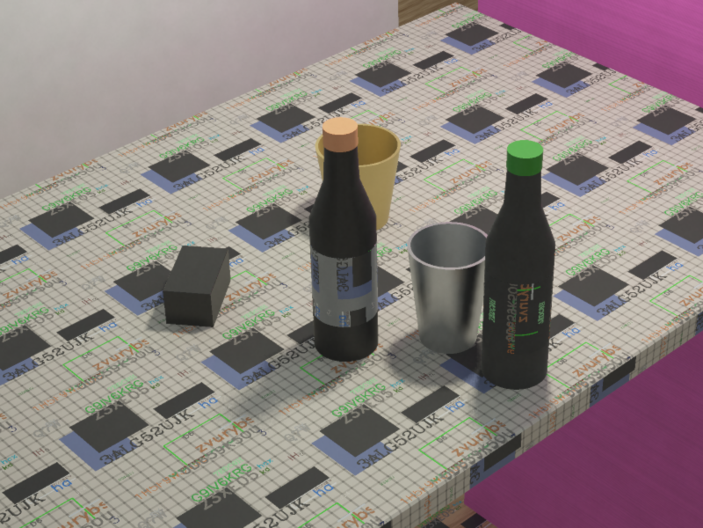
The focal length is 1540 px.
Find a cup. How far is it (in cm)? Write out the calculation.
Location: (447, 288)
Edges: (439, 352), (448, 222)
Apparent span = sqrt((448 - 439)**2 + (352 - 222)**2) = 130 px
Physical span ~ 12.0 cm
Distance from the camera = focal length * physical span / apparent span = 1540 * 12.0 / 130 = 142.2 cm
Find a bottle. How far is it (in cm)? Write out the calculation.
Location: (344, 252)
Edges: (310, 239), (376, 238)
Apparent span = sqrt((376 - 310)**2 + (239 - 238)**2) = 66 px
Physical span ~ 5.9 cm
Distance from the camera = focal length * physical span / apparent span = 1540 * 5.9 / 66 = 137.7 cm
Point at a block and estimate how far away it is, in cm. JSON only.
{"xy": [197, 286], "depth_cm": 145.0}
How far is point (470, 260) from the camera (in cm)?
142.2
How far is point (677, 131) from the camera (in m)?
1.746
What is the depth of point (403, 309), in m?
1.479
